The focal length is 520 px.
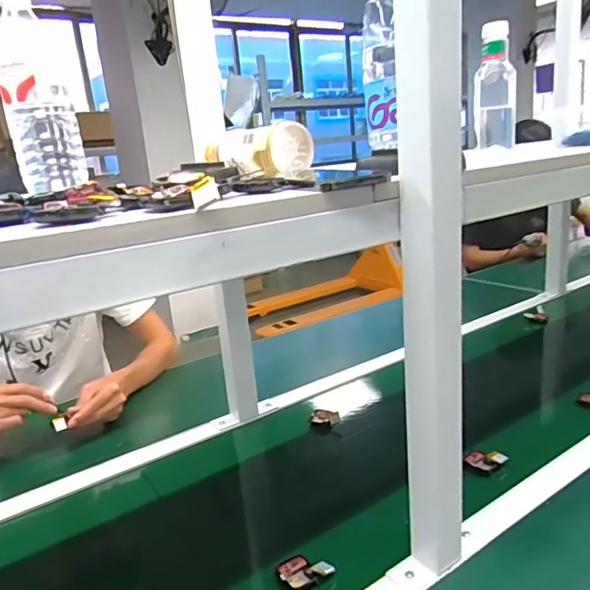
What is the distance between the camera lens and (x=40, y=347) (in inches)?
41.14

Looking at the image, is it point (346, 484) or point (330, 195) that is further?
point (346, 484)

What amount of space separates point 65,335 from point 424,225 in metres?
0.866

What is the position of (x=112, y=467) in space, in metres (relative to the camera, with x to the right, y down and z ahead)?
(-0.279, 0.264, 0.804)

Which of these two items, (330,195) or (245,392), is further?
(245,392)

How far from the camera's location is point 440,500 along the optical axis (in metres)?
0.534

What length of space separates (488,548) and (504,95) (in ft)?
2.182

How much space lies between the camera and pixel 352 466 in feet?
4.904

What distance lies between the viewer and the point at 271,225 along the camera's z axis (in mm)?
405

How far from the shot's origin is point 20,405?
84.3cm

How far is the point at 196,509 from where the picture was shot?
1032 millimetres

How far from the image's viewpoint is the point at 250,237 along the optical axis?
15.76 inches

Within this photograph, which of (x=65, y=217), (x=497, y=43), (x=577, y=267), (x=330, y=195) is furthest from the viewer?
(x=577, y=267)

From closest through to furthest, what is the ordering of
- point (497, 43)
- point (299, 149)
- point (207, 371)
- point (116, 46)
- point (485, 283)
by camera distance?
point (299, 149), point (497, 43), point (207, 371), point (485, 283), point (116, 46)

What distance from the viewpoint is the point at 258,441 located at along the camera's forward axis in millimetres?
937

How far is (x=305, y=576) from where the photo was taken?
56.5 cm

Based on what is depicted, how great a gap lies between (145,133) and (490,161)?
2.042 meters

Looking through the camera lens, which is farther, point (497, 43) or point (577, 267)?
point (577, 267)

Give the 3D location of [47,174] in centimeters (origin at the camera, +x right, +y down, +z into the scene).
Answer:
(-27.0, -13.2, 57.2)

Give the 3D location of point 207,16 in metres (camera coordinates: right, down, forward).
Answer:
(-0.125, -0.398, 0.750)

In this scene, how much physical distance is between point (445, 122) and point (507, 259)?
4.432ft

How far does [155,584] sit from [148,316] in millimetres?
523

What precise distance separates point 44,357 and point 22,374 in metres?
0.051
